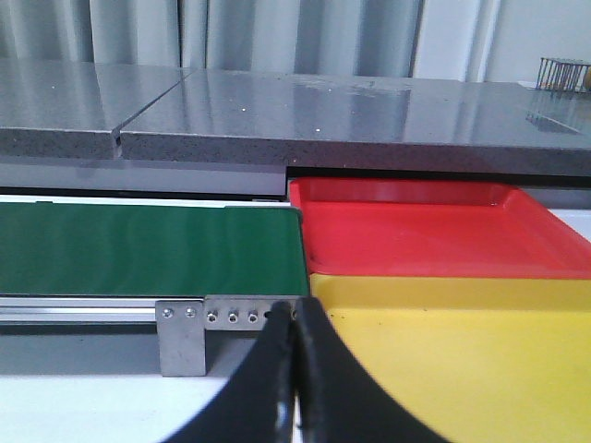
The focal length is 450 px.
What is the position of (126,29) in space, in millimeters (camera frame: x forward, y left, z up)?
(1137, 411, 451)

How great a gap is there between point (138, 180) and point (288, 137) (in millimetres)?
218

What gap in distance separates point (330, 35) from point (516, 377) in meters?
1.00

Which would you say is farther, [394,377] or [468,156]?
[468,156]

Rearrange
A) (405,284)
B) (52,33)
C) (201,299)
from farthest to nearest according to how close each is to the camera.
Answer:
(52,33) → (405,284) → (201,299)

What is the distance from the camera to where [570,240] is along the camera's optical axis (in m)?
0.51

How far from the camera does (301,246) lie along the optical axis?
15.53 inches

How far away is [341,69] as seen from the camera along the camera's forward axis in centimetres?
118.5

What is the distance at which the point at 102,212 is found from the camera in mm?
434

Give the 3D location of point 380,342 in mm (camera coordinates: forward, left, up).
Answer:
(384, -74, -111)

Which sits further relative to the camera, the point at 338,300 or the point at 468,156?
the point at 468,156

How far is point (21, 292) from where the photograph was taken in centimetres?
31.8

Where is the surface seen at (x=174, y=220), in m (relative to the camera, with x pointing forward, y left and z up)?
(0.427, 0.111, -0.009)

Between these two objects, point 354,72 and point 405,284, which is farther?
point 354,72

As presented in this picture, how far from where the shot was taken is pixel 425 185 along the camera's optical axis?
0.64 meters

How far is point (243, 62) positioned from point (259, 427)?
1195mm

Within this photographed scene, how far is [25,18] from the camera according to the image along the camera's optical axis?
1.11 m

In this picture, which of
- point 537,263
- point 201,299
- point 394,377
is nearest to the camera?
point 201,299

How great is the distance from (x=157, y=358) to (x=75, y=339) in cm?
7.6

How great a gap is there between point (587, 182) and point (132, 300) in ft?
2.09

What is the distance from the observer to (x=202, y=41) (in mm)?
1112

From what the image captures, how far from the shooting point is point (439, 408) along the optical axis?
32.5cm

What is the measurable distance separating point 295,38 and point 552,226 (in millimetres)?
786
